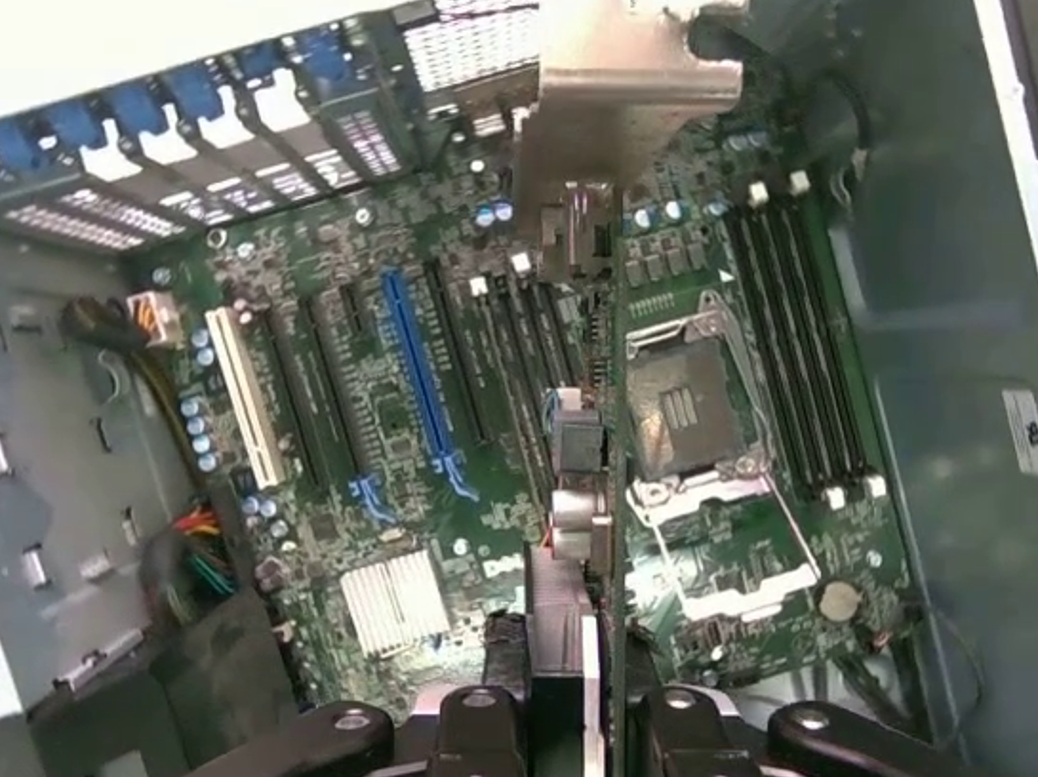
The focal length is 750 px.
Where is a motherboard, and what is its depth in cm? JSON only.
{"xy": [372, 355], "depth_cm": 35.9}
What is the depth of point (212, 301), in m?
0.357
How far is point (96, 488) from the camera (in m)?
0.288
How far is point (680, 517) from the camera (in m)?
0.365
